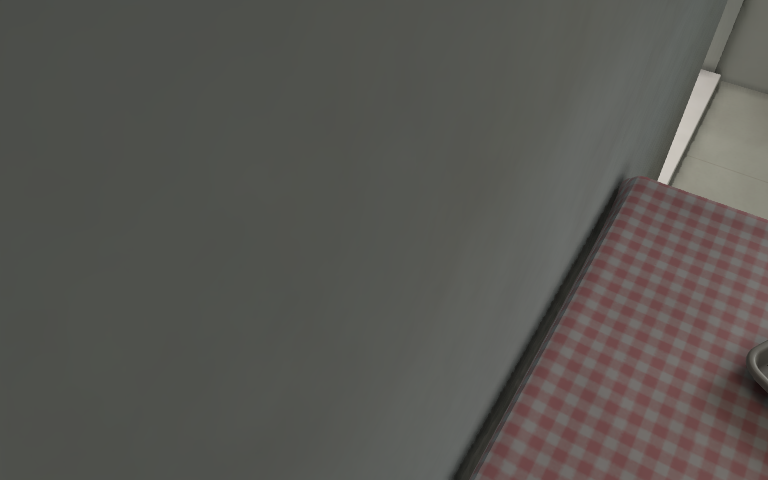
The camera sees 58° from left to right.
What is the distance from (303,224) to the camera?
0.706 ft

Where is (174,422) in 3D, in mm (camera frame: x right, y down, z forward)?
(-59, 51, 195)

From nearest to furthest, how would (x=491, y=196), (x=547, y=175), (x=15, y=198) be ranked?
(x=15, y=198), (x=491, y=196), (x=547, y=175)

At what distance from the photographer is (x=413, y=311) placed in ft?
1.171

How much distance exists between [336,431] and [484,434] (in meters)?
0.521

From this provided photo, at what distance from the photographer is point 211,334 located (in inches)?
7.62

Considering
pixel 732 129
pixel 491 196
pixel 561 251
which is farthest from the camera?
pixel 732 129

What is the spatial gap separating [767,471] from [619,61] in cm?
44.1

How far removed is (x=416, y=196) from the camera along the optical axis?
29.3cm

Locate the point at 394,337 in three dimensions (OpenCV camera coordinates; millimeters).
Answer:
(5, 49, 346)

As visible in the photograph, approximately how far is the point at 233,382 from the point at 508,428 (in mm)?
568

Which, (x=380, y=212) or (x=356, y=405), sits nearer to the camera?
(x=380, y=212)

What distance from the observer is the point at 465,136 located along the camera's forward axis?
1.046 feet

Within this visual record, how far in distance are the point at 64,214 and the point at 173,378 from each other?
0.069m

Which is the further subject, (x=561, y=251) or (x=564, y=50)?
(x=561, y=251)

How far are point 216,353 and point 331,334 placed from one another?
7.7cm

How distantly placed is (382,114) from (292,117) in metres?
0.054

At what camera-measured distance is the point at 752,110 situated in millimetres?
2281

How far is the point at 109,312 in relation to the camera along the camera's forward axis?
0.501 ft

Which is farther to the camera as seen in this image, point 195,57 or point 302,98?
point 302,98

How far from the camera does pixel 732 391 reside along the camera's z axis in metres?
0.760

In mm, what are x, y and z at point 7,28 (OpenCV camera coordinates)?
(-58, -33, 106)

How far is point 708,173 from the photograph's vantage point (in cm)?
208.2
